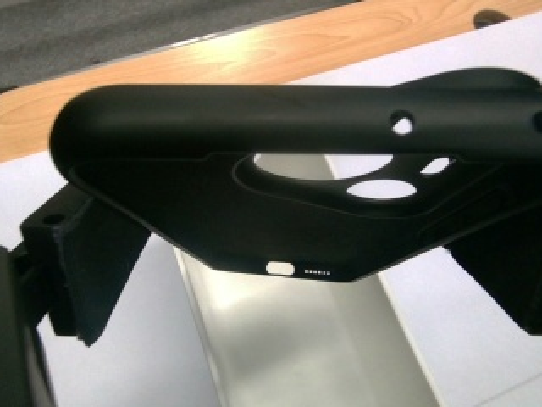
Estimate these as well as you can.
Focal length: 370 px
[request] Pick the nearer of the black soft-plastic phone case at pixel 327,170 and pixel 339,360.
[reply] black soft-plastic phone case at pixel 327,170
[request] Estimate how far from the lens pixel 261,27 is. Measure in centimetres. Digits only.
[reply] 40.5
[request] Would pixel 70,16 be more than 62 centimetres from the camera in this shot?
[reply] yes
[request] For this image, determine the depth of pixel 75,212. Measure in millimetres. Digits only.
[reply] 75
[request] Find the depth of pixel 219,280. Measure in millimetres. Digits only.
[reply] 271
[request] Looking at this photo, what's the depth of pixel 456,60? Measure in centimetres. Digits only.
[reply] 37.0
